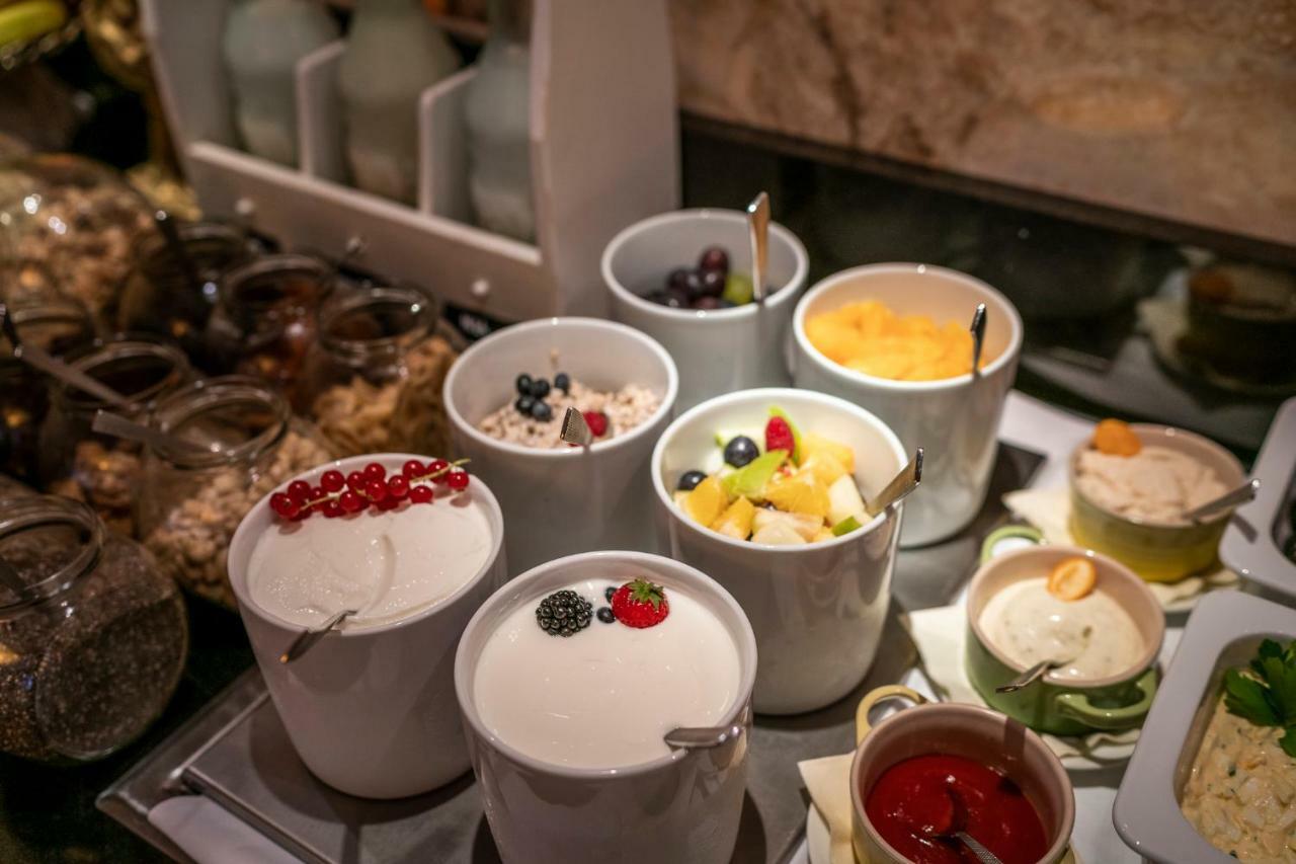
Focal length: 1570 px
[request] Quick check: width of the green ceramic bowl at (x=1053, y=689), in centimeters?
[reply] around 10.5 centimeters
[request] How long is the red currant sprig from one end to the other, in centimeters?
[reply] around 9.8 centimeters
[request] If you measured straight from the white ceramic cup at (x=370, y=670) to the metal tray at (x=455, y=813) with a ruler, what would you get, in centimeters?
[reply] around 10.0 centimeters
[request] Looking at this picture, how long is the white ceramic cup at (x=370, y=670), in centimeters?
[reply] around 15.6 centimeters
